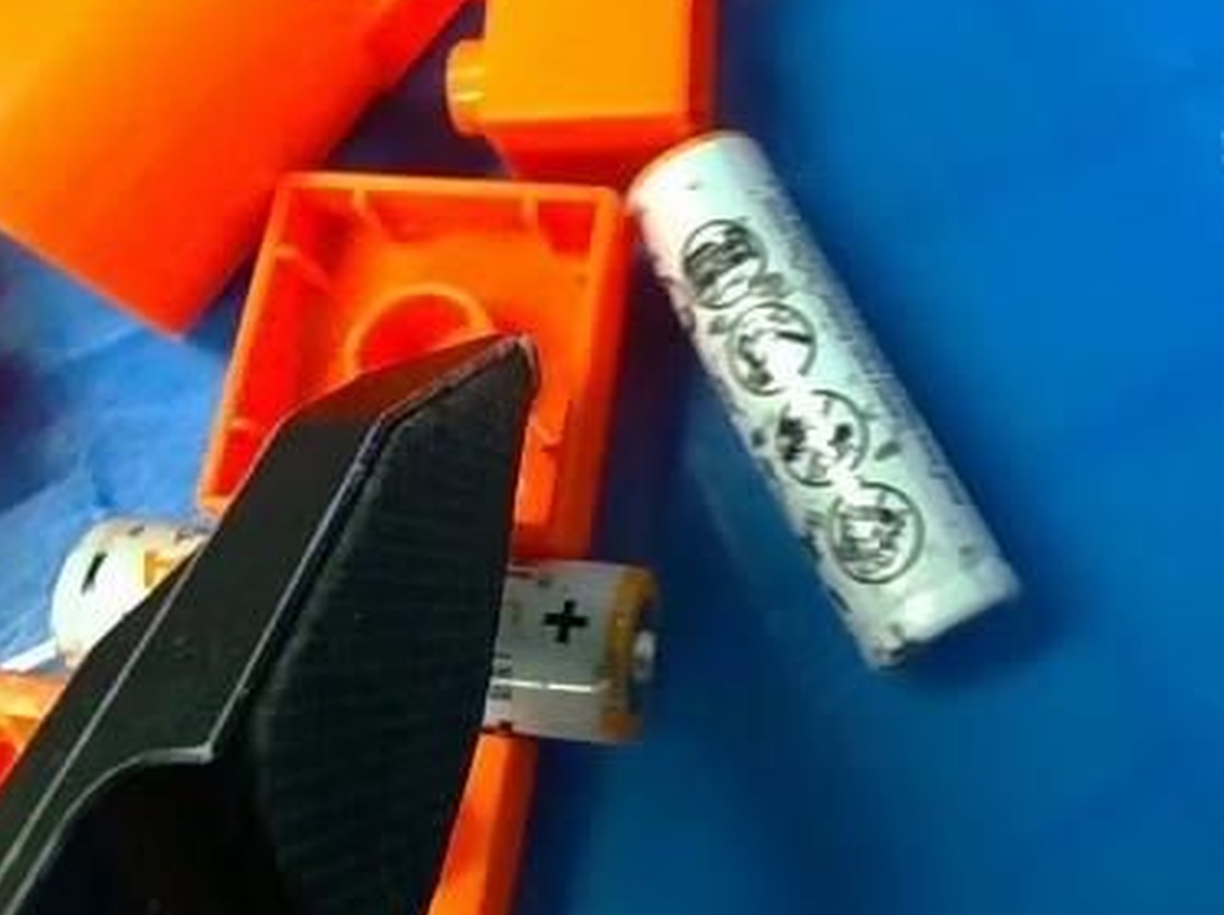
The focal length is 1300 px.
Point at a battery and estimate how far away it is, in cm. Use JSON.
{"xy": [822, 395], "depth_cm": 11.4}
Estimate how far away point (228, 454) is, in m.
0.112
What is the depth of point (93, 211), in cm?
11.0
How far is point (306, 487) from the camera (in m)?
0.074
